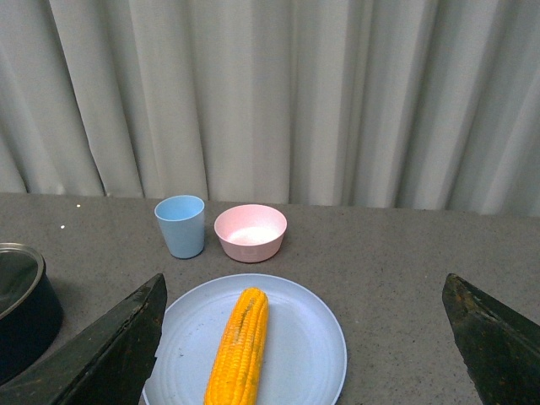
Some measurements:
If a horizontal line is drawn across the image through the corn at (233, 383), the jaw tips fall above it.
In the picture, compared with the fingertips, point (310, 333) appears lower.
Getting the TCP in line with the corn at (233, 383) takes 4.3 cm to the left and 23.0 cm down.
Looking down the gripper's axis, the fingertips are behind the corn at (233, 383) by 11.2 cm.
